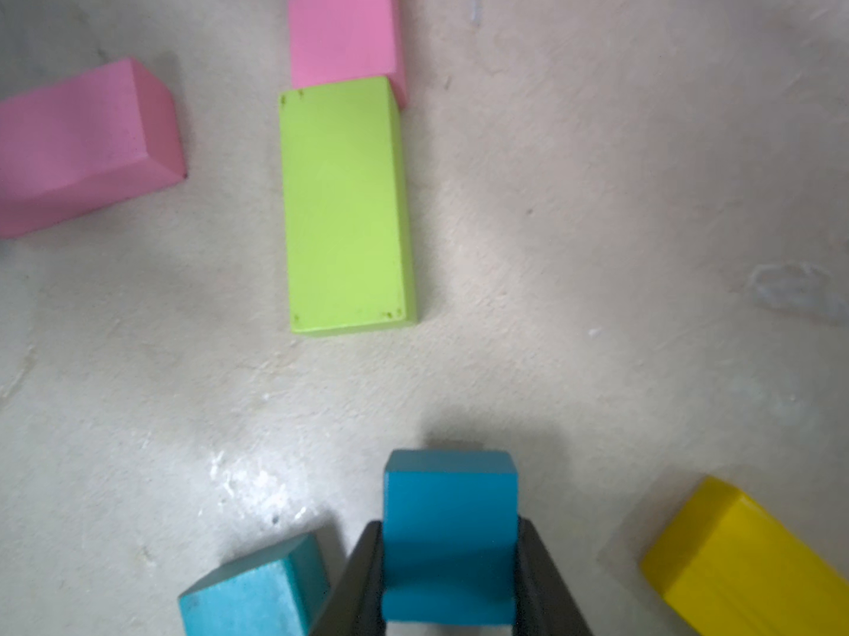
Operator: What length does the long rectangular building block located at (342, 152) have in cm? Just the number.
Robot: 6.1
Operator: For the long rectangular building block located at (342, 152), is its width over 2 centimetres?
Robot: Yes
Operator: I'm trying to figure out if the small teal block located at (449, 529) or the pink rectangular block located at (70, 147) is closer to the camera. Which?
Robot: small teal block
